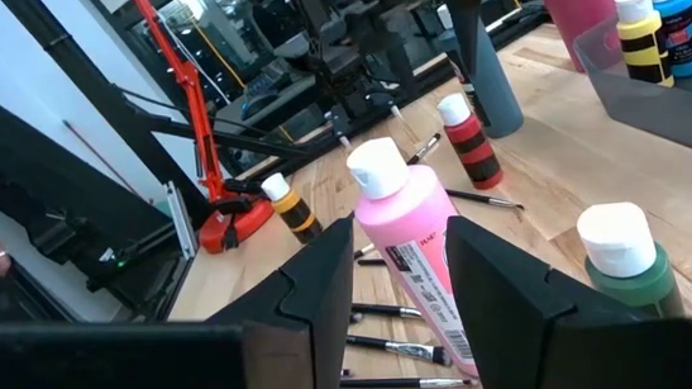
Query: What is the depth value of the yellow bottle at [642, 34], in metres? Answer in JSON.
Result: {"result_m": 0.380}
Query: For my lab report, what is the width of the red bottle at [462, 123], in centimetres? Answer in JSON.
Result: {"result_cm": 3.2}
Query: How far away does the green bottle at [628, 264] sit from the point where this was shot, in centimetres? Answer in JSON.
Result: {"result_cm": 16.8}
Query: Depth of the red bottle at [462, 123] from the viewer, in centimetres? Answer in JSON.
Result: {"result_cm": 39.3}
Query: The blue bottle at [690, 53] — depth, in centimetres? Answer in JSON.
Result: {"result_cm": 38.5}
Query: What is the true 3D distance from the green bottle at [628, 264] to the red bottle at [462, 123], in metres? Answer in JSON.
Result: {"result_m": 0.240}
